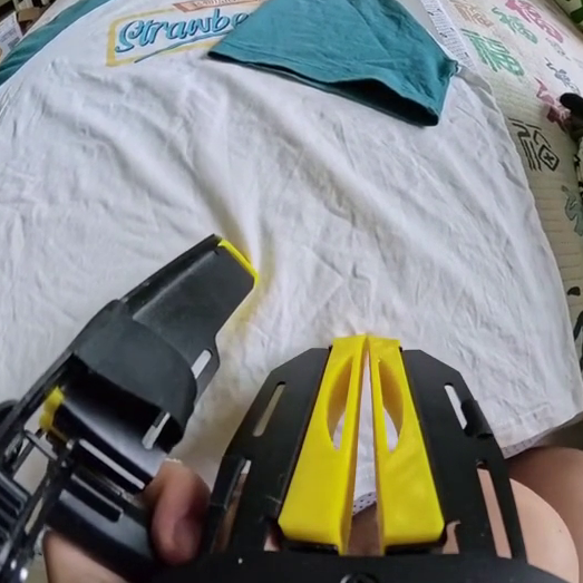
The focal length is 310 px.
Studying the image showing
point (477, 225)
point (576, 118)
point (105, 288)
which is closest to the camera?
point (105, 288)

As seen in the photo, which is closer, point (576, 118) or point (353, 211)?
point (353, 211)

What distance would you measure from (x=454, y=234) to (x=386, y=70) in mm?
204

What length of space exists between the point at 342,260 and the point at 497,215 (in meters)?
0.173

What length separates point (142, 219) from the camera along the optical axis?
0.730 feet

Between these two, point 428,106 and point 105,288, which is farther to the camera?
point 428,106

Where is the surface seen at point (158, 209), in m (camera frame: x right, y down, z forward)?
(-0.099, -0.062, 0.226)

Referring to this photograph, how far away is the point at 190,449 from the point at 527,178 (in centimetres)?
46.5

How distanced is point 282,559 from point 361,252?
210 millimetres

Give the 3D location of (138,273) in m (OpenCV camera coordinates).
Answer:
(-0.106, -0.015, 0.211)

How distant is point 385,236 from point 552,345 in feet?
0.651

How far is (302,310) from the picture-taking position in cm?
21.4

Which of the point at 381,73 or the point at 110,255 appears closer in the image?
the point at 110,255

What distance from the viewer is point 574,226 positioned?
0.303 meters

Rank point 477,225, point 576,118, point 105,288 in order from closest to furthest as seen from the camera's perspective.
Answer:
point 105,288 < point 477,225 < point 576,118

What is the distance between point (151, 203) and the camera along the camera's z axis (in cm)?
22.7

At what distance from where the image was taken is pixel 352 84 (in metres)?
0.283

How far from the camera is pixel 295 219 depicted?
23.3 centimetres

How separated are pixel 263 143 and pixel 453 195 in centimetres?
17.2

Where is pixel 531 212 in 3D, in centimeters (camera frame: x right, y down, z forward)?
(25.6, -10.0, 27.8)

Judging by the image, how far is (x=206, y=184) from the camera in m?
0.234

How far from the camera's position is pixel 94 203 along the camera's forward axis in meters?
0.223

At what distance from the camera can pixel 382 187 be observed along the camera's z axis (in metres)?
0.252
